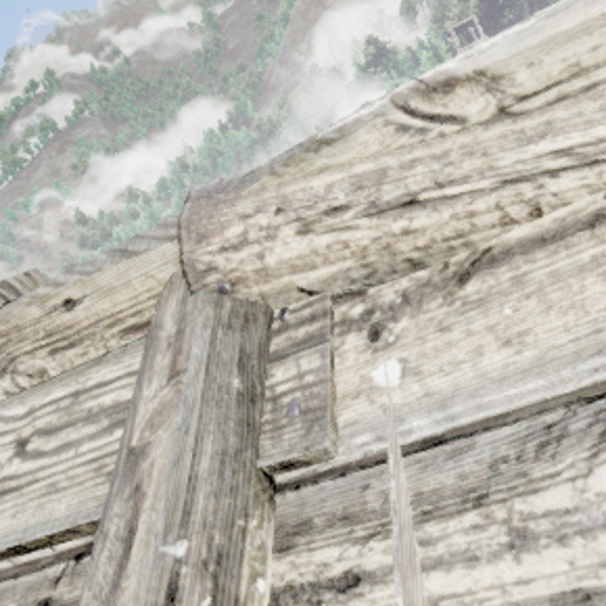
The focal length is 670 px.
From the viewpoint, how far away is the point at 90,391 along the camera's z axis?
175cm

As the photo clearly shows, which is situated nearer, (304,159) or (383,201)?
(383,201)

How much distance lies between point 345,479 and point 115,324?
0.92 meters

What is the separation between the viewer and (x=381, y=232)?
1366 mm

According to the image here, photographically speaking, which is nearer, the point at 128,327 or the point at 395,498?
the point at 395,498

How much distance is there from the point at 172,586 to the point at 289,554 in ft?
0.62

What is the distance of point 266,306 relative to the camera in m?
1.51

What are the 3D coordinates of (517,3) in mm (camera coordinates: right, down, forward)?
(21639, -29778, 67538)

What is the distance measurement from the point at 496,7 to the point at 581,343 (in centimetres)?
8225

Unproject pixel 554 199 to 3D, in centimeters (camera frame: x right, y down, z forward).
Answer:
(48, -19, 124)

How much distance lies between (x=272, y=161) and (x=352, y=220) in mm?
283

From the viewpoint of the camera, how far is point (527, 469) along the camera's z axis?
0.93 m

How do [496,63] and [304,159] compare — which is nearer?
[496,63]

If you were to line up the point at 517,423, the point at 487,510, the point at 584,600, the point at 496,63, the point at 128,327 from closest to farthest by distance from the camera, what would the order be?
the point at 584,600
the point at 487,510
the point at 517,423
the point at 496,63
the point at 128,327

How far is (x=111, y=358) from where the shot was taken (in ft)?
5.91

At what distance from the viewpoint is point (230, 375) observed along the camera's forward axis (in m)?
1.36

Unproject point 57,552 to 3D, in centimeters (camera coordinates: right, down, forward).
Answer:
(-52, 54, 144)

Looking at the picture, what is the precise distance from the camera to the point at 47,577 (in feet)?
4.62

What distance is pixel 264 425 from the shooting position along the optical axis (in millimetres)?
1273

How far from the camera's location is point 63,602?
132 cm

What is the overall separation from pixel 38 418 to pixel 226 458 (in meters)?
0.82

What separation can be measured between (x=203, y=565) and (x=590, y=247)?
2.76 ft

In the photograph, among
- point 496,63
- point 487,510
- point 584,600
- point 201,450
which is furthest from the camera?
point 496,63
